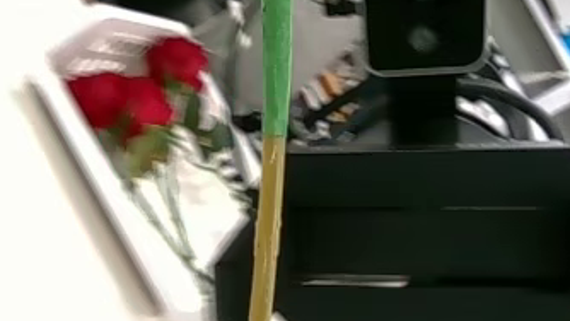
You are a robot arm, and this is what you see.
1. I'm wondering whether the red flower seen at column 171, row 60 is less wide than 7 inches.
yes
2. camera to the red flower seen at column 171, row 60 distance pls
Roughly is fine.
about 0.89 metres
